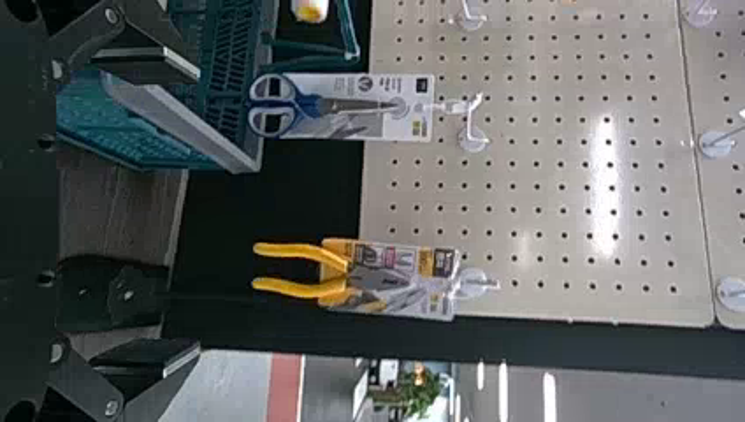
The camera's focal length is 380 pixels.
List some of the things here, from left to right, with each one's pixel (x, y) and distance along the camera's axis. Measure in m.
teal plastic basket: [222, 37]; 0.482 m
blue handled scissors: [276, 104]; 0.418 m
metal pegboard hook: [470, 18]; 0.505 m
metal pegboard hook: [471, 138]; 0.471 m
metal pegboard hook: [471, 282]; 0.432 m
white pegboard: [584, 203]; 0.450 m
metal pegboard hook: [714, 145]; 0.444 m

